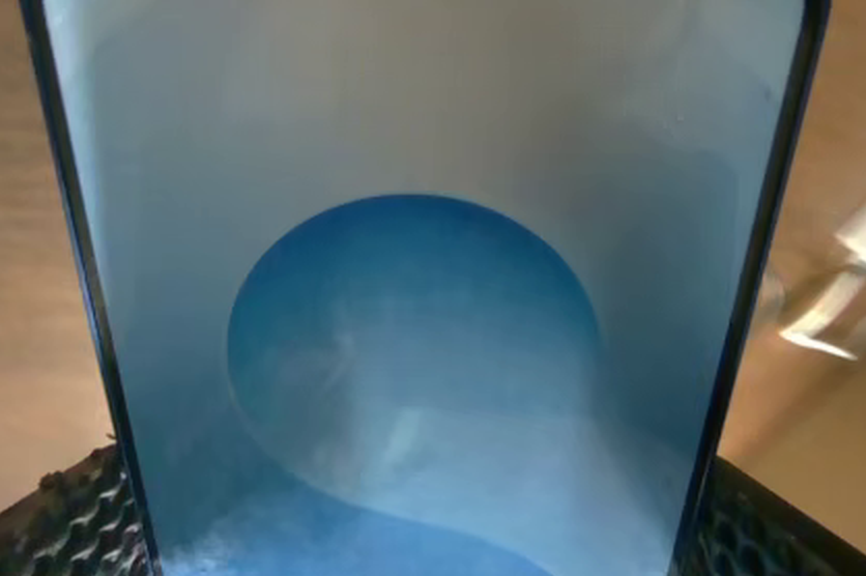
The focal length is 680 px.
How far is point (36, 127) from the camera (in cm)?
14.7
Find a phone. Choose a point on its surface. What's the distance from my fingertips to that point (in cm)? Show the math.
Where the fingertips would meet: pixel (421, 488), depth ~ 9.5 cm
Phone: pixel (423, 106), depth ~ 6.8 cm
Forward = object depth - fingertip depth = 6.8 - 9.5 = -2.7 cm
Right of the fingertips ~ 0.0 cm
Down from the fingertips ~ -4.8 cm
Total distance = sqrt(forward**2 + right**2 + down**2) = sqrt((-2.7)**2 + 0.0**2 + (-4.8)**2) = 5.5 cm
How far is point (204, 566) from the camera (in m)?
0.09
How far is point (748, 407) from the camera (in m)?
0.66
